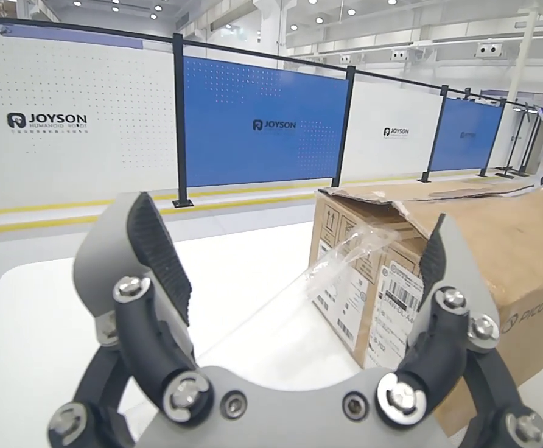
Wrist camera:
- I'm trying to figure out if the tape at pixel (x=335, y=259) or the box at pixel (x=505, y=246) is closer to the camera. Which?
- The box
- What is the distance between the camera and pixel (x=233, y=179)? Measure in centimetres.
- Roughly 243.4 cm
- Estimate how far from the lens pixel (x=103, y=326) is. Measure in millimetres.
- Roughly 85 mm
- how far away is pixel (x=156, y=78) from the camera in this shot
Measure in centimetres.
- Roughly 187.8 cm
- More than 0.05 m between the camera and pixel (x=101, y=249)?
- Yep
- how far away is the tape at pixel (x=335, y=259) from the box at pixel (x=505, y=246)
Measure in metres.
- Roughly 0.163 m
